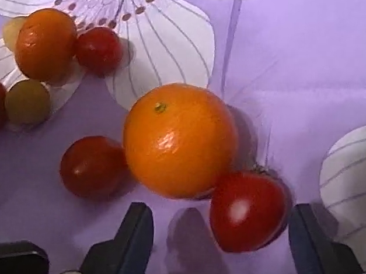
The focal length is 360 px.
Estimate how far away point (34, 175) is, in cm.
15.9
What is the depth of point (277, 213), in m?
0.123
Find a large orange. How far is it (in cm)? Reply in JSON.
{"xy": [180, 141], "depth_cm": 12.3}
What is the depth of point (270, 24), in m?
0.185
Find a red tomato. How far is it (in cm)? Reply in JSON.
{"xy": [246, 212], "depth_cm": 12.0}
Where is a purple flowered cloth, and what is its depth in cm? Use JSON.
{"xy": [329, 33], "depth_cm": 16.7}
